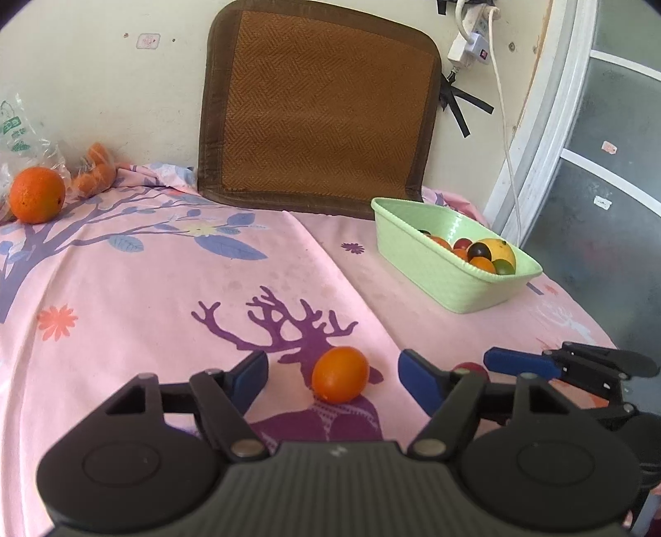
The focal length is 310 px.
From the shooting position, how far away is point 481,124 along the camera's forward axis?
54.0 centimetres

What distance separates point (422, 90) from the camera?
436 millimetres

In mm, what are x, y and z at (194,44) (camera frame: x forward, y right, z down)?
(294, -198, -331)

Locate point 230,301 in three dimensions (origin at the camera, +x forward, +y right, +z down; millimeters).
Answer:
(203, -74, 12)

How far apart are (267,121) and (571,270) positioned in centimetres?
63.3

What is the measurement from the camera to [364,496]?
0.045 metres

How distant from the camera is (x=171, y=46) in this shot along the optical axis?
0.922 feet

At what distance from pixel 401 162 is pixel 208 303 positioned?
1.416ft

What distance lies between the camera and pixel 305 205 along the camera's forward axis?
0.409 m

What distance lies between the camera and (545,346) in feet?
0.871

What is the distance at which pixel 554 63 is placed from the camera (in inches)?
17.25

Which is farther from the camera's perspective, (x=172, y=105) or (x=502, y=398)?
(x=172, y=105)

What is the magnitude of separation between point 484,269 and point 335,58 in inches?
14.32

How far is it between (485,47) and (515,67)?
7.68 inches

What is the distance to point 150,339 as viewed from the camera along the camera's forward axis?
0.503 feet

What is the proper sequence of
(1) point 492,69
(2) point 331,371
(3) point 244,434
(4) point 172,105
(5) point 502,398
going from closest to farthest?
(3) point 244,434, (5) point 502,398, (2) point 331,371, (4) point 172,105, (1) point 492,69

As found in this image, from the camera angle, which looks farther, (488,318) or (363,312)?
(488,318)

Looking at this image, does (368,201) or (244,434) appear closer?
(244,434)

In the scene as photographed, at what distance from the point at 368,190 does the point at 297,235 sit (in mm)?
235

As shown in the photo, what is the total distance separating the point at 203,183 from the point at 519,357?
433 millimetres

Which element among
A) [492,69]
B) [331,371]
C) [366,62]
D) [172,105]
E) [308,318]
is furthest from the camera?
[492,69]

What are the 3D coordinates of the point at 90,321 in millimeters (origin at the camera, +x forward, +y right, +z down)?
(144, -152, 23)

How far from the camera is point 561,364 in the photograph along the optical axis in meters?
0.163
